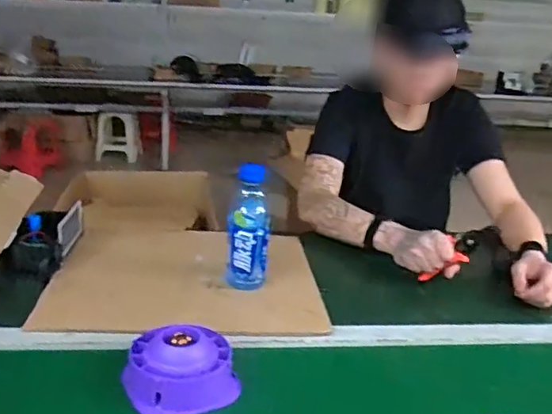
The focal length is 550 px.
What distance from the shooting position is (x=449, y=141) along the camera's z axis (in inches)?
55.91

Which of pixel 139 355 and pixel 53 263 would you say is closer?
pixel 139 355

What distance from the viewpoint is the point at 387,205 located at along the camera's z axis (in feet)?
4.92

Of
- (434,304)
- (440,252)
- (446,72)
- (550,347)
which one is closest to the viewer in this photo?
(550,347)

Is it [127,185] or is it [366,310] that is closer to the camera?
[366,310]

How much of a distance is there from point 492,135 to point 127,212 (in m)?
1.06

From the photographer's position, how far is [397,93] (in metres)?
1.37

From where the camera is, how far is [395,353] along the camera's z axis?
830mm

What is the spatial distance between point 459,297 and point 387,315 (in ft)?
0.46

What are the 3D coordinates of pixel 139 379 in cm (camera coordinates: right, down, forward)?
(-16.2, 20.5, 64.3)

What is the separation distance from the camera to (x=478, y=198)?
1.32 meters

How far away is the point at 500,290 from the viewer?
3.425ft

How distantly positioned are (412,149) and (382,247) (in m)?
0.50

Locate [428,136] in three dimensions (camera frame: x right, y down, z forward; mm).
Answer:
(385, -177, 1429)

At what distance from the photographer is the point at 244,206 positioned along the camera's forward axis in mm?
891

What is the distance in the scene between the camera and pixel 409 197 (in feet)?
4.86

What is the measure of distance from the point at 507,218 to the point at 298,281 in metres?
0.54

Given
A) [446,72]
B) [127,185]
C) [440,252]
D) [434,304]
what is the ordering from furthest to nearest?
[127,185] → [446,72] → [434,304] → [440,252]

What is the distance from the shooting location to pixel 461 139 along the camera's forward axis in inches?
55.57

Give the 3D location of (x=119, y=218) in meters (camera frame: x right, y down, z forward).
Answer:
(-0.488, 0.038, 1.707)

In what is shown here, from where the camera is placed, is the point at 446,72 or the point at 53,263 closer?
the point at 53,263

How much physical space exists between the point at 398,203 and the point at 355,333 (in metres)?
0.70

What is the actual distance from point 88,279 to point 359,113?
82.7 cm
